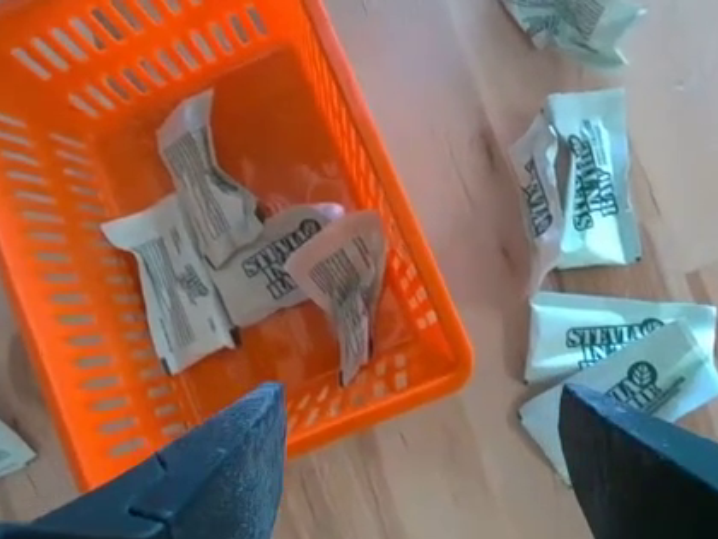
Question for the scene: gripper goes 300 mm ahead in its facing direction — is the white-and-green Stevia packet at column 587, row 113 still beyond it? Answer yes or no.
no
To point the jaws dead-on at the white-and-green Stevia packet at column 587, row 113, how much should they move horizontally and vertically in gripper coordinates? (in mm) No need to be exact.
right by 63 and up by 52
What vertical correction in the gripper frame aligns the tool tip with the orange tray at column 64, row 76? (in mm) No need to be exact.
up by 64
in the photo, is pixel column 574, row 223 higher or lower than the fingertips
higher
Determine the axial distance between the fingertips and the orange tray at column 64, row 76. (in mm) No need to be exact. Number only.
105
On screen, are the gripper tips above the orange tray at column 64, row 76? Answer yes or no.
no
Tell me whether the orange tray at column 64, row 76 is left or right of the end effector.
left
